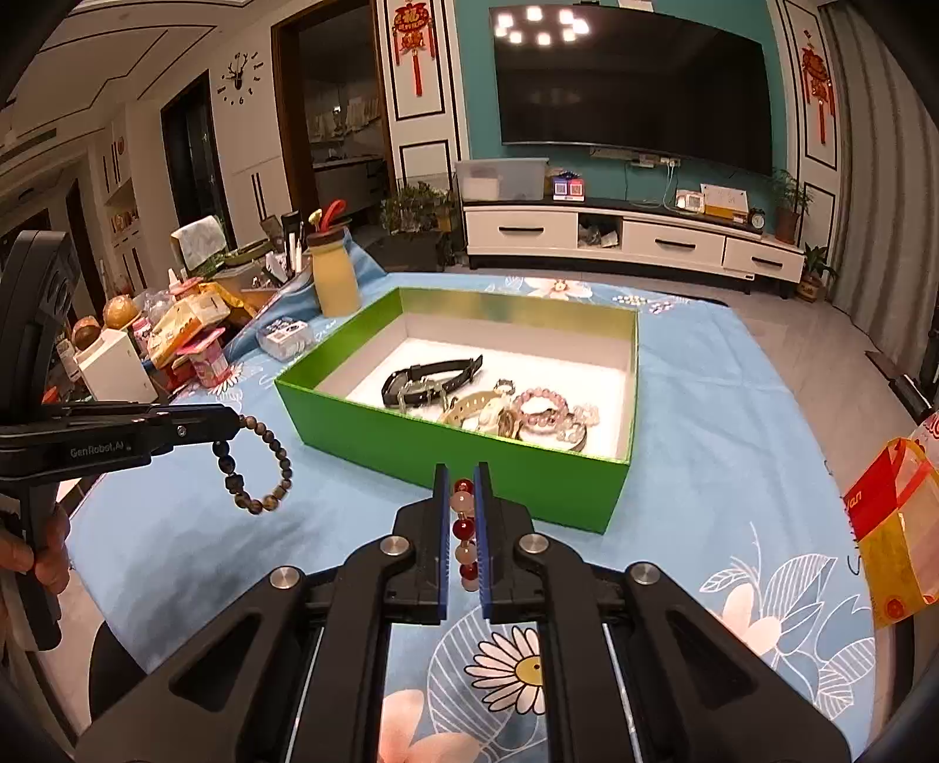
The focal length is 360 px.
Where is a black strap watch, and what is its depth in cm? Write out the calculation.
Location: (409, 385)
Edge pixels: (381, 391), (474, 376)
Size in the image = √((474 − 381)² + (391 − 376)²) = 94 px
Real size ≈ 9.3 cm
Distance from the camera = focal length × real size / size in the image = 360 × 9.3 / 94 = 35.6 cm
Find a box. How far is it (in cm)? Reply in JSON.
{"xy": [484, 178], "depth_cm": 167.4}
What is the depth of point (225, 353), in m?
0.455
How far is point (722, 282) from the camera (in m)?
1.611
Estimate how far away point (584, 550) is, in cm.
20.8
